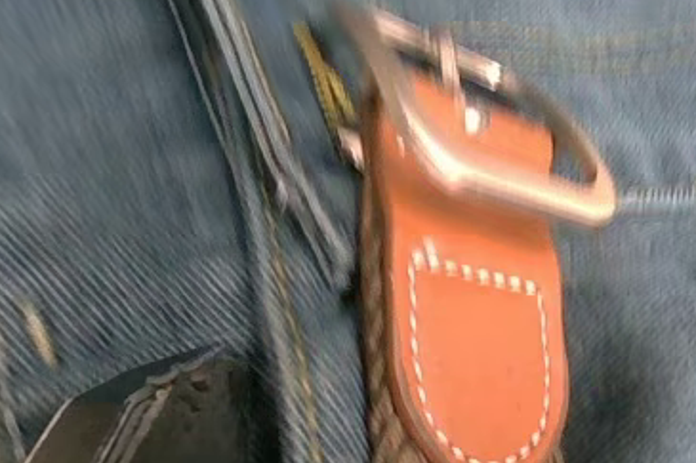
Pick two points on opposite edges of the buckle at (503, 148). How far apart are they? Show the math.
True span: about 4.5 cm
Edge pixels: (363, 57), (609, 217)
Span in pixels = sqrt((609 - 363)^2 + (217 - 57)^2) = 293 px
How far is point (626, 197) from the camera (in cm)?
13.6
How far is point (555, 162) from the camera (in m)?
0.123
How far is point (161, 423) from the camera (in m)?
0.070
